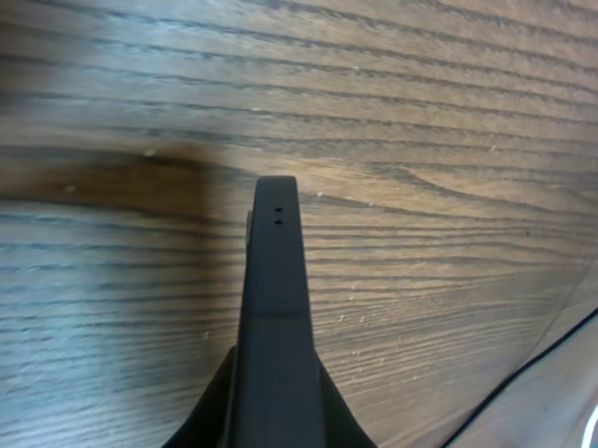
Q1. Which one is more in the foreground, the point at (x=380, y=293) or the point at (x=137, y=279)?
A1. the point at (x=137, y=279)

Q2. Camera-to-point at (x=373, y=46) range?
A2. 11.6cm

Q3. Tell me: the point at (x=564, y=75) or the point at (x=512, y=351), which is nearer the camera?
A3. the point at (x=564, y=75)

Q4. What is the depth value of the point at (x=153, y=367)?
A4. 12.7cm

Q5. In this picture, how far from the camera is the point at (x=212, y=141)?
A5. 10.3cm

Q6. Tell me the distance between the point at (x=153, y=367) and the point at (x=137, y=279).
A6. 3.5cm

